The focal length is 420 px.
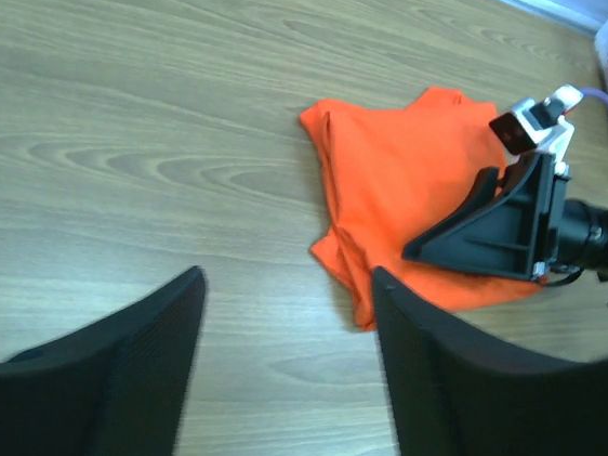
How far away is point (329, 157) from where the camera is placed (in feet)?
1.16

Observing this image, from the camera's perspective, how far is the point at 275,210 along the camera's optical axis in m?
0.35

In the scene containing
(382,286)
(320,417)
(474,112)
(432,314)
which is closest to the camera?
(432,314)

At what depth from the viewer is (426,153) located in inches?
15.14

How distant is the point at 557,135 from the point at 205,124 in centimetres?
29.4

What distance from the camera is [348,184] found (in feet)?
1.15

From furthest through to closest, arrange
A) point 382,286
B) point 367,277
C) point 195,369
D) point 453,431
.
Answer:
point 367,277 > point 195,369 > point 382,286 > point 453,431

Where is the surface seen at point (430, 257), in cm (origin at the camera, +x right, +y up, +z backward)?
(9.7, -2.2, -32.6)

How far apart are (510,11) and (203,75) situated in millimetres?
429

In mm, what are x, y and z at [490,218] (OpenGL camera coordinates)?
(145, 8, -327)

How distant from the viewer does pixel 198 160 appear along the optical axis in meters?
0.34

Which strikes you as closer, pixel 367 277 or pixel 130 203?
pixel 130 203

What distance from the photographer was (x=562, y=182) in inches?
12.87

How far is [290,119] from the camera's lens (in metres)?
0.38

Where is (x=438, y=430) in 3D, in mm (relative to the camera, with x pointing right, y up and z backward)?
(25, -38, -78)

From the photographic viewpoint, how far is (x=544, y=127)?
357mm

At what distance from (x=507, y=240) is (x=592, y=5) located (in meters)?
0.48

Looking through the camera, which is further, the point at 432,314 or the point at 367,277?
the point at 367,277

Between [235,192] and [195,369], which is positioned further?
[235,192]

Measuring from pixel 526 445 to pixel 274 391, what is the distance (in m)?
0.28

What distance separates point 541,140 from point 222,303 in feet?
0.98

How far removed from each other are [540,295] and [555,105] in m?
0.19

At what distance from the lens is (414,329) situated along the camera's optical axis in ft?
0.31
